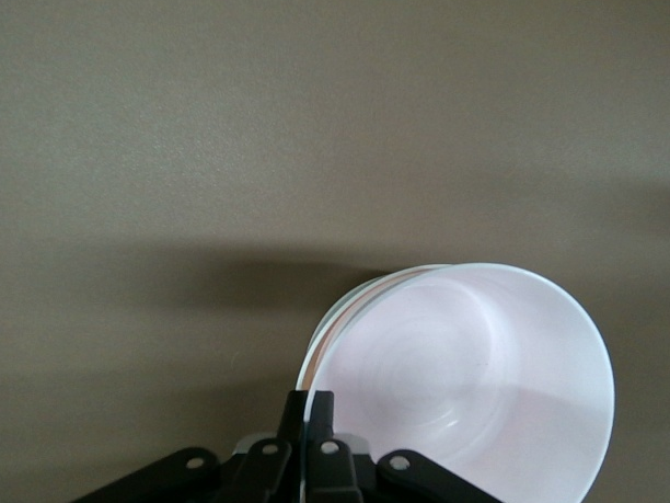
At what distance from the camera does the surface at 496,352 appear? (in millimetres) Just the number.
195
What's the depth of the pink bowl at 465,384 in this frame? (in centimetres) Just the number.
19.9
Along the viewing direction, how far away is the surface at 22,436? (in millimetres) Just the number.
189
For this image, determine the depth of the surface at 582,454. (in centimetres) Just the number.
16.2
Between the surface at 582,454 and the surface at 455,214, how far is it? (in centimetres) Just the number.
11.9
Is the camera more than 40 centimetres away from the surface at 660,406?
no
